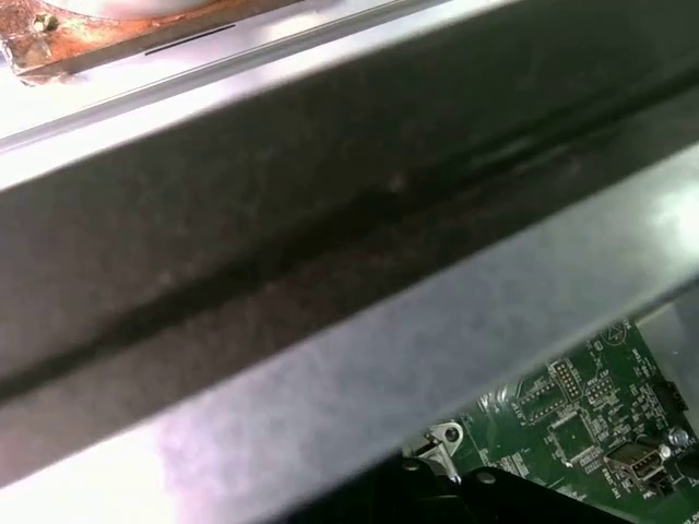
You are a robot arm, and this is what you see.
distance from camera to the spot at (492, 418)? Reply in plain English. Relative to the camera, the spot at (492, 418) sits at a depth of 17.1 cm.
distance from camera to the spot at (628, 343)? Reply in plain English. Relative to the camera, the spot at (628, 343) sits at a depth of 18.5 cm.
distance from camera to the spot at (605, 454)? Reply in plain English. Relative to the camera, the spot at (605, 454) sits at a depth of 17.6 cm.
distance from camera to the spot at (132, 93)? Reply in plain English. Relative to the camera, the spot at (132, 93) sits at a depth of 19.4 cm.
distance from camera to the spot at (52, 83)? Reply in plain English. Relative to the camera, the spot at (52, 83) sits at a depth of 18.8 cm.
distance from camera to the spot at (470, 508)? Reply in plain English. Relative to the camera, the spot at (470, 508) sits at a depth of 9.6 cm.
